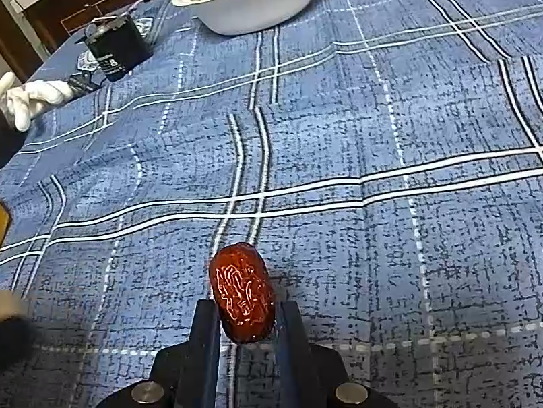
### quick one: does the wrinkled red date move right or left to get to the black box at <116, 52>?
Left.

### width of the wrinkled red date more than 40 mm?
Nope.

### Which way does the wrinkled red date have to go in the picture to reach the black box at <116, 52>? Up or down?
Up.

